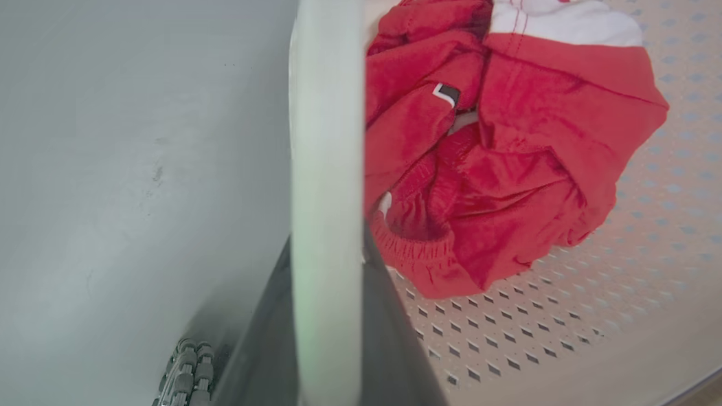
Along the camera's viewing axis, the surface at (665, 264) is 261 millimetres out.
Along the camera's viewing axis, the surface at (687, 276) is 247 millimetres out.
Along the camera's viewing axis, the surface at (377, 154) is 216 millimetres out.
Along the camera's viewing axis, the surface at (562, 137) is 209 millimetres out.
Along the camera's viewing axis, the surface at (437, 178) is 227 millimetres out.
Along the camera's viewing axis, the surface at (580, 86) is 208 millimetres out.
